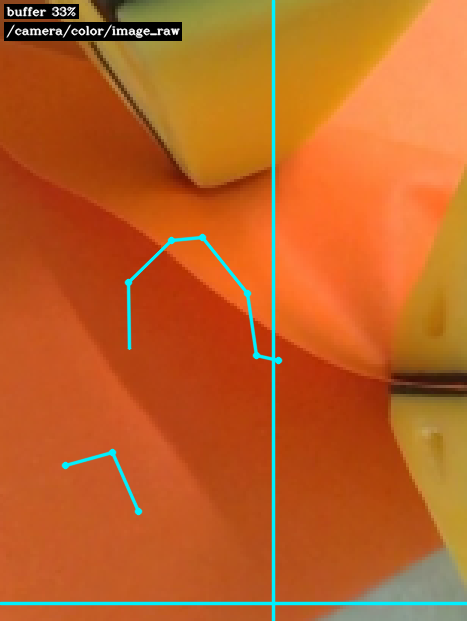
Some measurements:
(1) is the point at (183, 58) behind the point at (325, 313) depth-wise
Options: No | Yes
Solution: No
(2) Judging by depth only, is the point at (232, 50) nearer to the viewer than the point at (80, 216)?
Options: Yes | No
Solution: Yes
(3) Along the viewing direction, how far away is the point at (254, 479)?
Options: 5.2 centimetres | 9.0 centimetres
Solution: 9.0 centimetres
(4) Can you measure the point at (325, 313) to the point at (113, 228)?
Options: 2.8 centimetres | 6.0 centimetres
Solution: 2.8 centimetres
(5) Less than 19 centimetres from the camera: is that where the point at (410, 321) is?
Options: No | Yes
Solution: Yes
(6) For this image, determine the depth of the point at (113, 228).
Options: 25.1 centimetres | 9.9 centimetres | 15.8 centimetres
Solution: 9.9 centimetres
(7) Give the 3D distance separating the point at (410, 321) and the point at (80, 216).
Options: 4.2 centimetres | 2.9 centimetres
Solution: 4.2 centimetres
